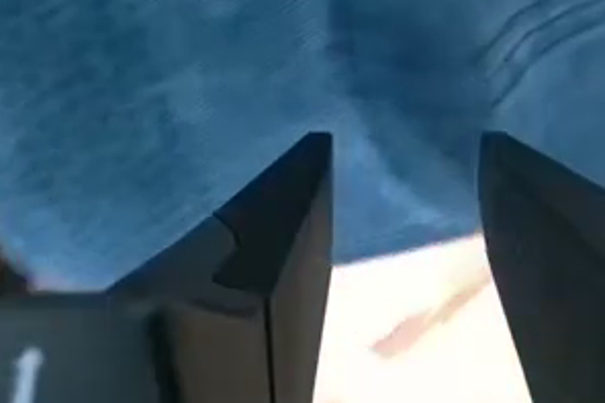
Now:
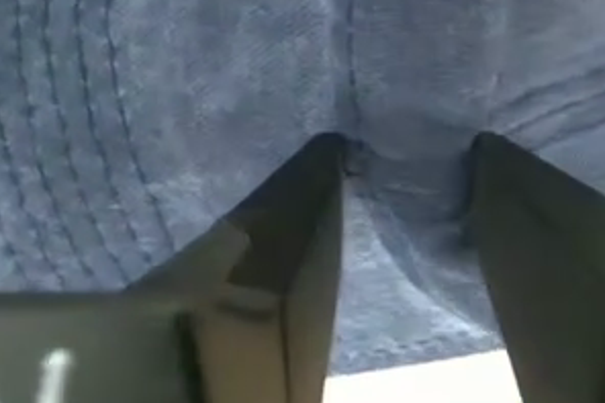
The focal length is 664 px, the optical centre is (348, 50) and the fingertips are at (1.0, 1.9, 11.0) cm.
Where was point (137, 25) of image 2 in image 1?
out of view
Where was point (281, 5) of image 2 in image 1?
out of view
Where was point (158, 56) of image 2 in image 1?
out of view
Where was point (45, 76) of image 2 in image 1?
out of view
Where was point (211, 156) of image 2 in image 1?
[214, 58]
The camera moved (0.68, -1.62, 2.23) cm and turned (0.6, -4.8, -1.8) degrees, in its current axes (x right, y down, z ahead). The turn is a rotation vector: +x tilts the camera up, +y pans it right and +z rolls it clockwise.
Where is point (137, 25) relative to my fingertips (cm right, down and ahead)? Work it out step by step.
Same point in image 1: out of view, so can't triangulate
Estimated depth ≈ 10.8 cm
Right of the camera = (x - centre x) · depth / focal length = (137 - 348) · 10.8 / 664 = -3.4 cm
Down from the camera = (y - centre y) · depth / focal length = (25 - 50) · 10.8 / 664 = -0.4 cm
Offset = (right, down, depth) - fingertips = (-3.4, -0.4, 10.8) - (1.0, 1.9, 11.0) = (-4.4, -2.3, -0.2) cm
Between the fingers? no
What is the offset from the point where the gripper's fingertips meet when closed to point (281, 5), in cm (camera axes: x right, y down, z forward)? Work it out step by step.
Same point in image 1: out of view, so can't triangulate
Estimated depth ≈ 10.8 cm
Right of the camera = (x - centre x) · depth / focal length = (281 - 348) · 10.8 / 664 = -1.1 cm
Down from the camera = (y - centre y) · depth / focal length = (5 - 50) · 10.8 / 664 = -0.7 cm
Offset = (right, down, depth) - fingertips = (-1.1, -0.7, 10.8) - (1.0, 1.9, 11.0) = (-2.1, -2.6, -0.2) cm
Between the fingers? no
